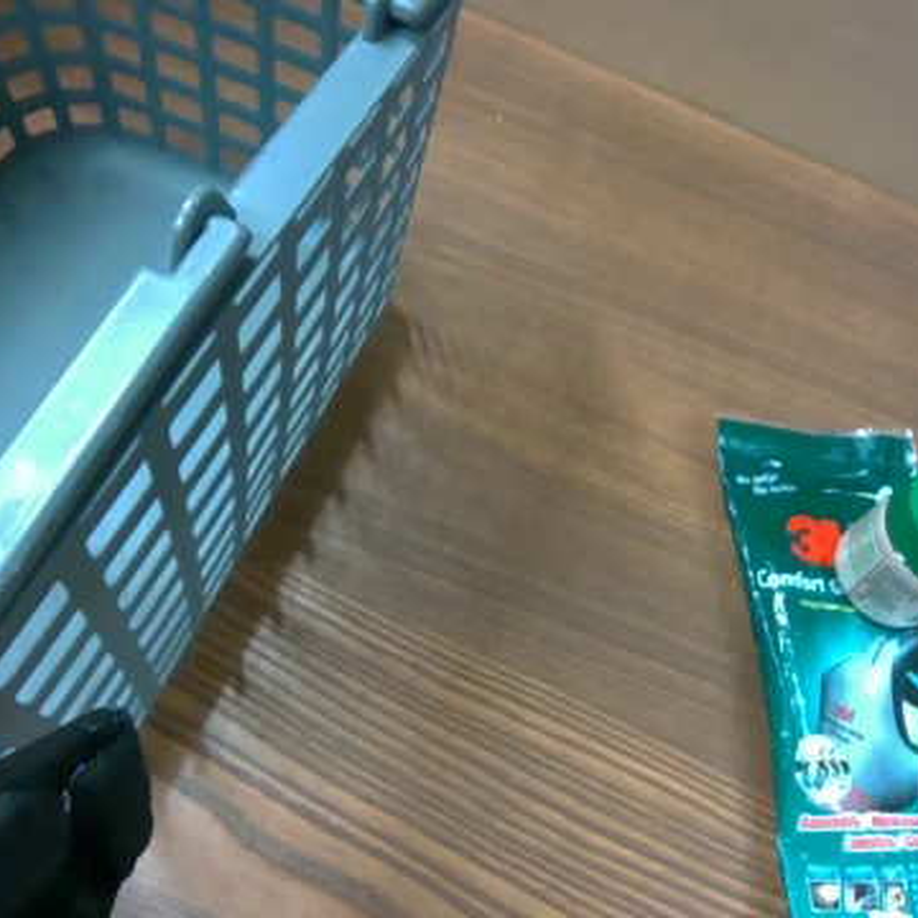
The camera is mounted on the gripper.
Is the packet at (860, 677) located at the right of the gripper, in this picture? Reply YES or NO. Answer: YES
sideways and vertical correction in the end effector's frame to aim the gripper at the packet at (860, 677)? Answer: right by 17.0 cm; down by 23.3 cm
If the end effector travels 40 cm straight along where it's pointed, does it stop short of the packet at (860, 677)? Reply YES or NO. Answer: NO
